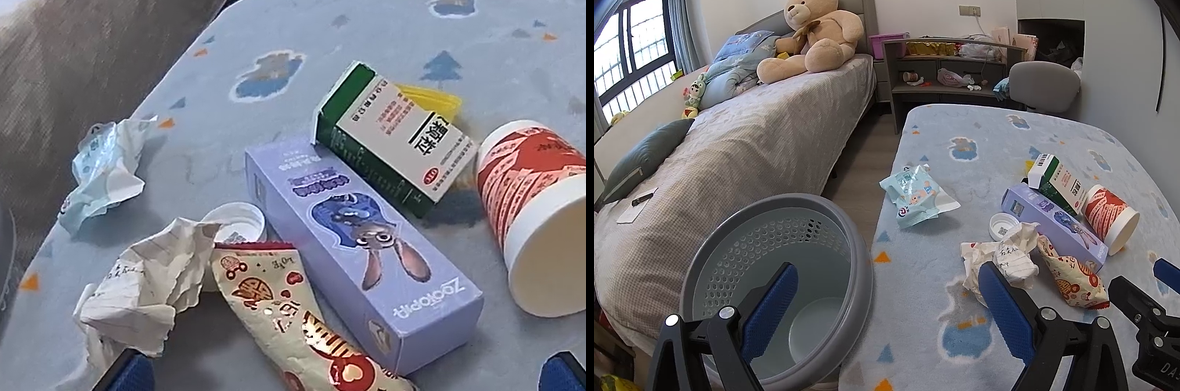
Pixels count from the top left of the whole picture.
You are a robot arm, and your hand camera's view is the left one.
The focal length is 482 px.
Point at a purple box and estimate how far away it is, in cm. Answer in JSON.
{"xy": [356, 248], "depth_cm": 20.7}
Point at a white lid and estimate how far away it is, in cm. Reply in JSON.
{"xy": [235, 222], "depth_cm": 27.6}
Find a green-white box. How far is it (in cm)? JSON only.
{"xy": [395, 139], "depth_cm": 24.2}
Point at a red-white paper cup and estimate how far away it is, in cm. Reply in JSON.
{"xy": [563, 217], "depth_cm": 17.0}
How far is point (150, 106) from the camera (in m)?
0.393
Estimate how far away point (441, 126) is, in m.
0.240
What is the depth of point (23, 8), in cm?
63.8
